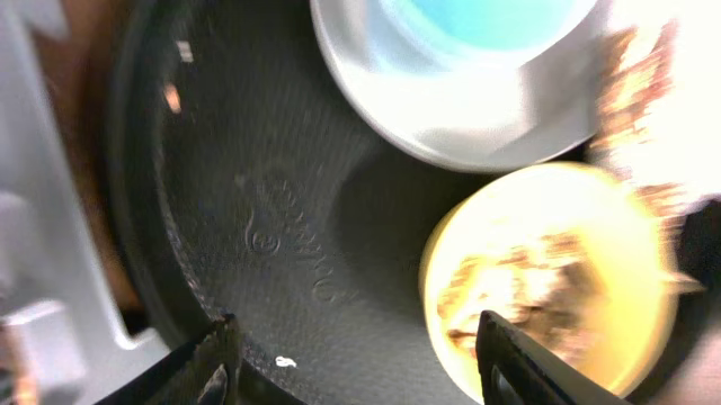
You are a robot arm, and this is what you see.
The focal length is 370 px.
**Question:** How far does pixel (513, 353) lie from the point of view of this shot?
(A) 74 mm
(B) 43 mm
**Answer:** A

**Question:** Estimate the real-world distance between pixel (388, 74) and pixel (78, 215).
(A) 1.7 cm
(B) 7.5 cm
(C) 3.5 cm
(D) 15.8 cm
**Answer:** D

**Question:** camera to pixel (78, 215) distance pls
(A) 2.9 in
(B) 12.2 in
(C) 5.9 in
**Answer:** C

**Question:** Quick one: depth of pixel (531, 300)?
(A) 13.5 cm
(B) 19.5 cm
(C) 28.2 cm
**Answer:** B

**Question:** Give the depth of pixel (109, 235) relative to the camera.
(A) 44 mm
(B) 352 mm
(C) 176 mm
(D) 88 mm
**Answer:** C

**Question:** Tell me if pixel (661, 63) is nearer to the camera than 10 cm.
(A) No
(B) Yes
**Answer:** A

